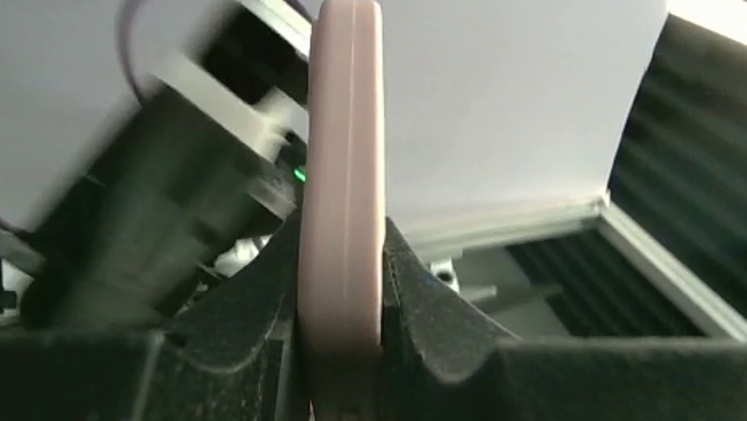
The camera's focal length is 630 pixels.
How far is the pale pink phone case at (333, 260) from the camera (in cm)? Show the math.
Physical span ≈ 1.2 cm
Endpoints: (299, 259), (379, 262)
Span in the image = √((379 - 299)² + (262 - 259)²) = 80 px
Distance = focal length × physical span / span in the image = 630 × 1.2 / 80 = 9.4 cm
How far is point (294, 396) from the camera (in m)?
0.09
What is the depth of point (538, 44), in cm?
83.3
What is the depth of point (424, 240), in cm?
93.3
